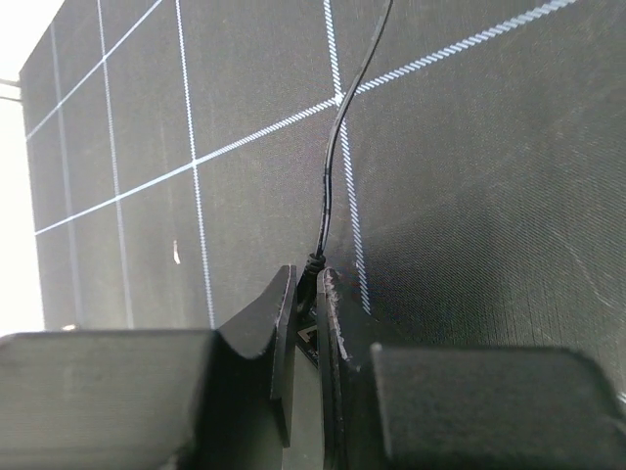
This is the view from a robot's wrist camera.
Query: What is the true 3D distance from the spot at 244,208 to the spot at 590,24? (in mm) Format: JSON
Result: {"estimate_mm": 148}
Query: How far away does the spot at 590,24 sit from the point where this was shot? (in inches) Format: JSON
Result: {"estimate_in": 3.9}
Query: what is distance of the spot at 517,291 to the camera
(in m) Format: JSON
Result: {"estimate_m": 0.114}
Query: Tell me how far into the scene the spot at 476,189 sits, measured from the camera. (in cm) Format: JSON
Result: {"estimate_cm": 12.0}
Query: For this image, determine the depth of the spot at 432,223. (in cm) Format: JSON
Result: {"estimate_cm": 13.0}
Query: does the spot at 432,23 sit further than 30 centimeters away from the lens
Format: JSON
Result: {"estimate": false}
